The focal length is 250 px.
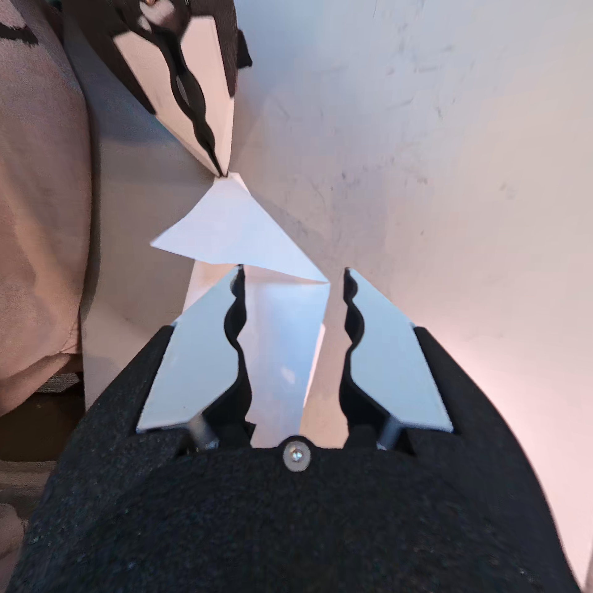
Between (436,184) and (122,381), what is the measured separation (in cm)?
28.5

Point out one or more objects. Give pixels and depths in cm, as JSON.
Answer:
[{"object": "table", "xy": [449, 160], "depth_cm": 23.9}, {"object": "paper", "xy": [237, 231], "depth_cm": 22.9}]

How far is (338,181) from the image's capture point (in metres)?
0.24

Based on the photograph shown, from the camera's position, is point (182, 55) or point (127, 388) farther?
point (182, 55)

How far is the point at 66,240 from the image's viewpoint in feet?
0.73

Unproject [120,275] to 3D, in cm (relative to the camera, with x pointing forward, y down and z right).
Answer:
(25.2, -2.1, -17.9)

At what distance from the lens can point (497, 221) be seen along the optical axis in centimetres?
24.6

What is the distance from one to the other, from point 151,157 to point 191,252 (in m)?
0.10

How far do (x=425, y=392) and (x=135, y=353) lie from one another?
285mm

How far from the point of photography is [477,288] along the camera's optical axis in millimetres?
254

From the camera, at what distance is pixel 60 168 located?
0.685ft

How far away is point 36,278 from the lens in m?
0.21

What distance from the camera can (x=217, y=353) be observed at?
0.08 meters

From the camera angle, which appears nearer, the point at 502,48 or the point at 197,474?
the point at 197,474

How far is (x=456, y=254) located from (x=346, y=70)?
203 mm

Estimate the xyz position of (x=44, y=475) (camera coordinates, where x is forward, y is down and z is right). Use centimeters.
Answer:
(101.2, 73.0, -102.6)

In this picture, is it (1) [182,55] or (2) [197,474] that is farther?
(1) [182,55]

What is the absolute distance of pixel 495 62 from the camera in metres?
0.23
